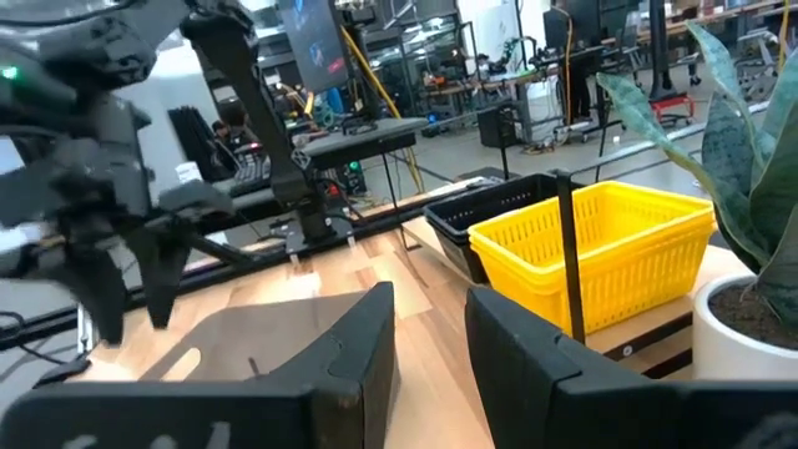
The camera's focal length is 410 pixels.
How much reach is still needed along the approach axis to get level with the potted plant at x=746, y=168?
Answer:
The potted plant at x=746, y=168 is 13.2 cm ahead.
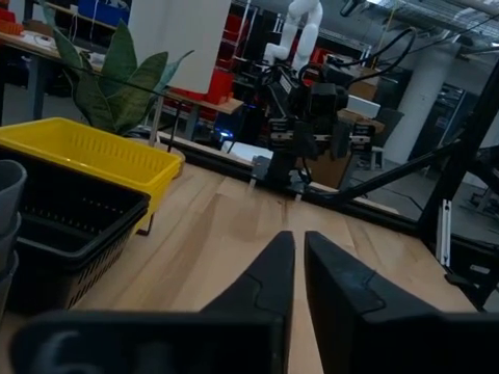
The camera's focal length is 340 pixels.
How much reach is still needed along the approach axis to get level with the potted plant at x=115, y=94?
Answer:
The potted plant at x=115, y=94 is 33.3 cm ahead.
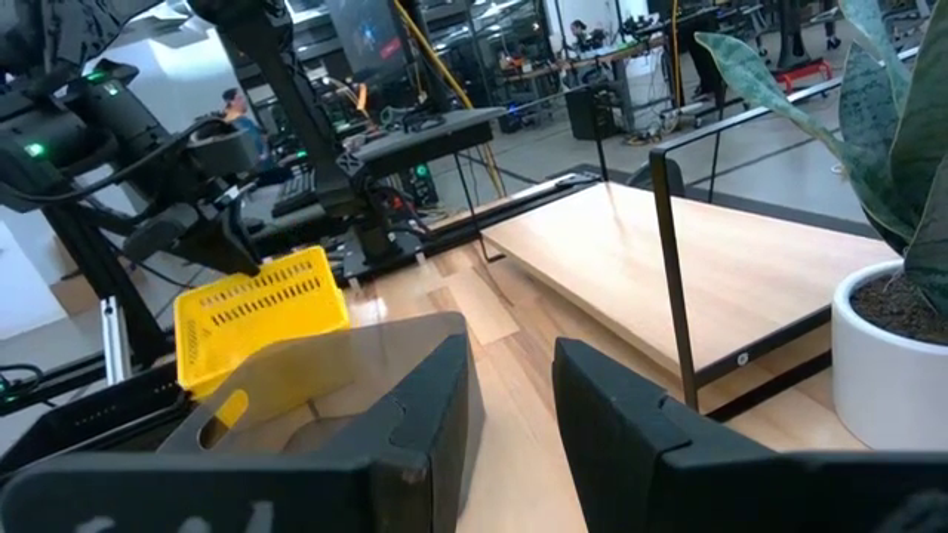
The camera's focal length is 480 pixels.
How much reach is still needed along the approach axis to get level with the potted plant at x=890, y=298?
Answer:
The potted plant at x=890, y=298 is 12.2 cm ahead.
